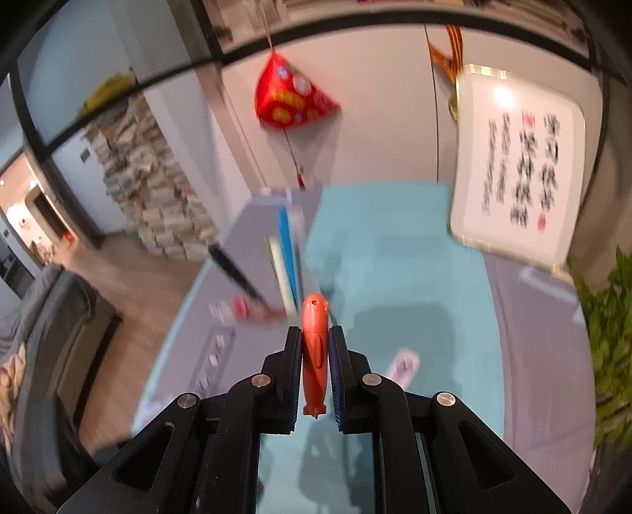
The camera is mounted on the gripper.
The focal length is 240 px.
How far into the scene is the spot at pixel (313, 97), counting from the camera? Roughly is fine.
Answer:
~42 cm
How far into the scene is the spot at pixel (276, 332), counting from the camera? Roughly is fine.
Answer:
~28 cm
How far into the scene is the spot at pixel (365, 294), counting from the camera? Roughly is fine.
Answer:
~28 cm
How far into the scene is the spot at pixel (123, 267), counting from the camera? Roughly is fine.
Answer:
~157 cm
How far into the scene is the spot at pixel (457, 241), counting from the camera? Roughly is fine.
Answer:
~29 cm
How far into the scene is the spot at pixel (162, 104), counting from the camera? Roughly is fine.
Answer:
~49 cm
